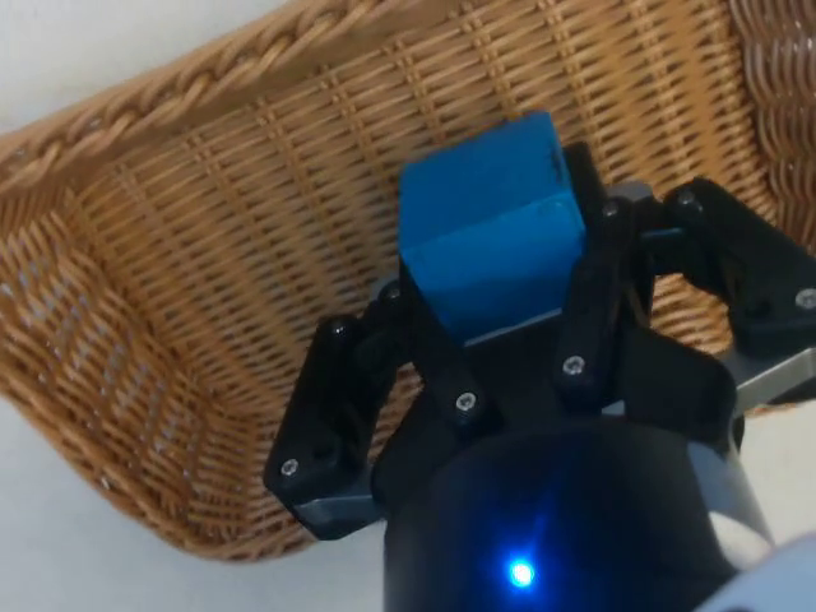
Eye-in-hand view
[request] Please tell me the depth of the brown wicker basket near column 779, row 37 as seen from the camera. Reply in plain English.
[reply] The depth is 0.246 m.
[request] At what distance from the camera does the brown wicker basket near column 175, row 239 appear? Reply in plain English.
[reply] 0.292 m from the camera.
